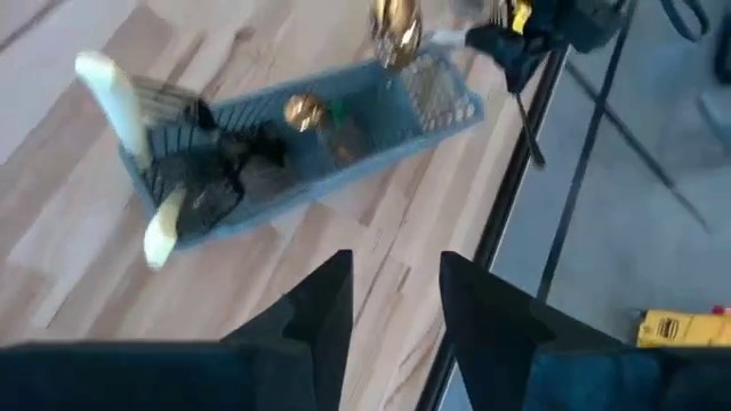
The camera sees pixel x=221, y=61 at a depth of 415 mm.
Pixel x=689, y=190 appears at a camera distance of 2465 mm.
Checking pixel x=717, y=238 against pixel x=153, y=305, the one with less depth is pixel x=153, y=305.
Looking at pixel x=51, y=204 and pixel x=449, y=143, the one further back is pixel x=449, y=143.
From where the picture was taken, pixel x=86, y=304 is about 341 mm away.
